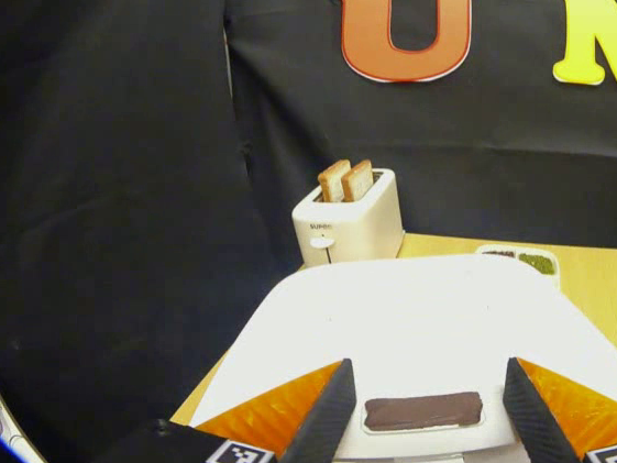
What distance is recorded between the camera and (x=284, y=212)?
35.03 inches

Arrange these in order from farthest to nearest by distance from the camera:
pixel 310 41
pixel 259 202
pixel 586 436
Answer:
pixel 259 202, pixel 310 41, pixel 586 436

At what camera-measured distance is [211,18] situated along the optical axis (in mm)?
648

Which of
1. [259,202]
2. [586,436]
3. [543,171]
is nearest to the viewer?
[586,436]

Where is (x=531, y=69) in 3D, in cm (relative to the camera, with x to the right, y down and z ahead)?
(40.5, -37.3, 51.5)

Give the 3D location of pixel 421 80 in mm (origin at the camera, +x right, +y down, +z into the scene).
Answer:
(205, -347, 621)

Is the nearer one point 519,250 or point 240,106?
point 519,250

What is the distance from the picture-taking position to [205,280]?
826mm

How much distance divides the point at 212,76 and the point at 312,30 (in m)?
0.248

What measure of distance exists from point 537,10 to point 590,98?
242mm

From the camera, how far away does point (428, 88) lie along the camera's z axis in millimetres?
622

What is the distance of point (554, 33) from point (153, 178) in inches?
34.66

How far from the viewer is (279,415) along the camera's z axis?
0.352 ft

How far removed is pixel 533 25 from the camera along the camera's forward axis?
1.540ft

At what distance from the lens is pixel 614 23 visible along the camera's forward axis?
0.375 metres

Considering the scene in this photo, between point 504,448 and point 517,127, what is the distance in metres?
0.683

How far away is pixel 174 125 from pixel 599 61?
0.894 meters

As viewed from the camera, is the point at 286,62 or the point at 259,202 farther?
the point at 259,202

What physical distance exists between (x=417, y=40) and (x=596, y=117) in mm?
417

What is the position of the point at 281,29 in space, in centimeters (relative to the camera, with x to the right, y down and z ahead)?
(-10.9, -49.4, 66.6)

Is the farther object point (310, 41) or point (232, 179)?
point (232, 179)

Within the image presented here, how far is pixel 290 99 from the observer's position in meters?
0.733

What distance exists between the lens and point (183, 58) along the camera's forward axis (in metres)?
0.646
